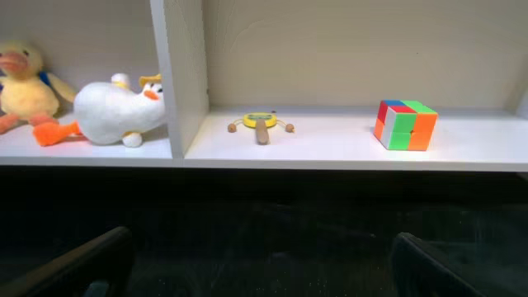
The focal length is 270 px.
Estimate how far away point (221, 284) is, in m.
0.264
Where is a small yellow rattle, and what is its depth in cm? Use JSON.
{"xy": [261, 126], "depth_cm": 37.6}
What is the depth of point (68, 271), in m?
0.067
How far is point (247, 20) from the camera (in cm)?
40.7
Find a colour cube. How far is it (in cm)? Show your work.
Location: (405, 124)
Endpoints: (403, 150), (407, 100)
Size in the image = sqrt((407 - 403)^2 + (150 - 100)^2) = 50 px
Physical size ≈ 6.3 cm
Distance = focal length * physical size / size in the image = 270 * 6.3 / 50 = 34.0 cm
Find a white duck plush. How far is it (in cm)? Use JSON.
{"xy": [111, 111], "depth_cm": 30.7}
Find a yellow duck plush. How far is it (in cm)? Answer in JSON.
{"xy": [20, 78], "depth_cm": 37.2}
